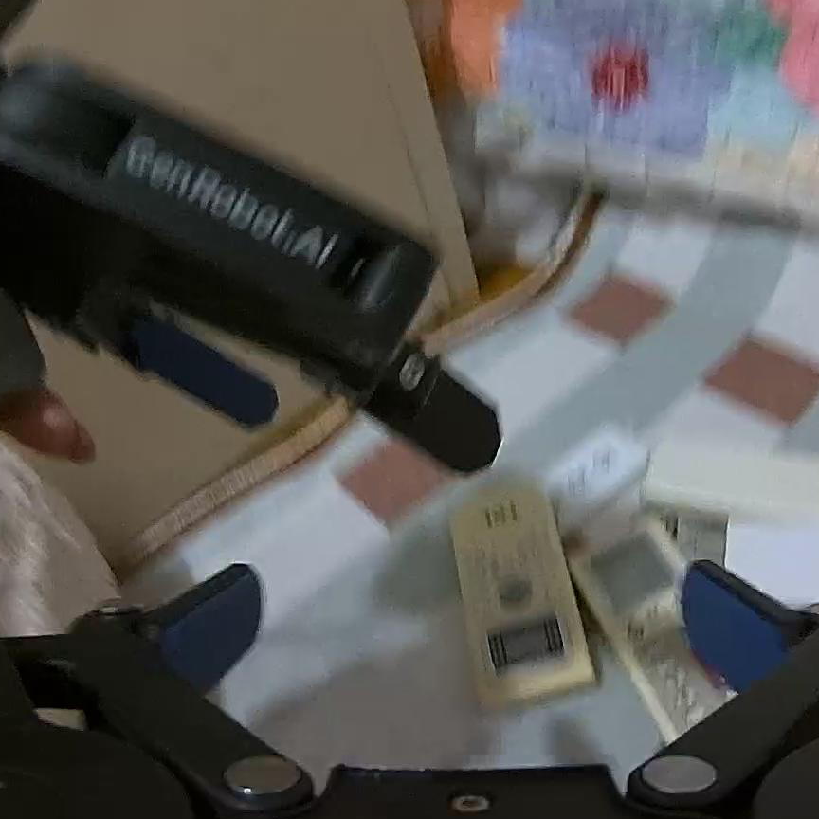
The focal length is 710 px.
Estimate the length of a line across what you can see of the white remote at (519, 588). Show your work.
Actual span ≈ 5.3 cm
Opposite edges: (463, 602), (569, 577)
Apparent span = √((569 - 463)² + (602 - 577)²) = 109 px
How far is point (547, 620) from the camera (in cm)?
32.1
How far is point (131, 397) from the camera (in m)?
0.417
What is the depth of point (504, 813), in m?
0.054
